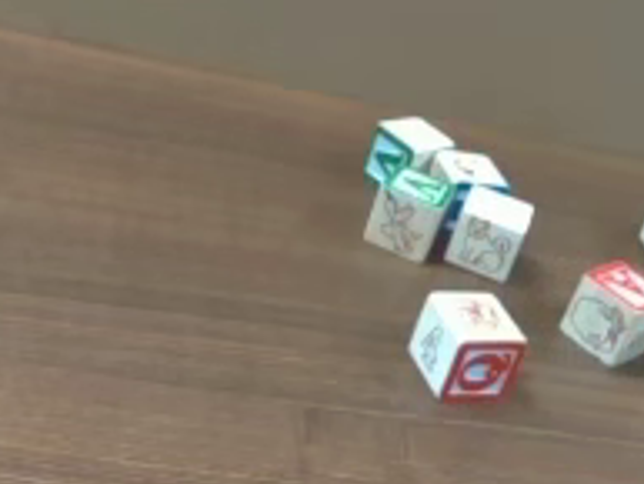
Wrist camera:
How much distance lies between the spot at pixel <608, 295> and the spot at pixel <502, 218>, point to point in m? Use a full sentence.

Measured point to point, the spot at pixel <608, 295> and the spot at pixel <502, 218> are 0.060m apart.

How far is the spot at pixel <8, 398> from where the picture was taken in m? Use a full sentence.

Measured from the camera, the spot at pixel <8, 398> is 0.359m away.

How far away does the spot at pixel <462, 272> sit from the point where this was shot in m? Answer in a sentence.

The distance from the camera to the spot at pixel <462, 272> comes out to 0.506m.

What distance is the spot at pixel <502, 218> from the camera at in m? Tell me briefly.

The spot at pixel <502, 218> is at a depth of 0.495m.

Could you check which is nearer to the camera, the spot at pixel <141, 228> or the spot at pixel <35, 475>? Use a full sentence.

Weighing the spot at pixel <141, 228> against the spot at pixel <35, 475> for camera distance, the nearer is the spot at pixel <35, 475>.

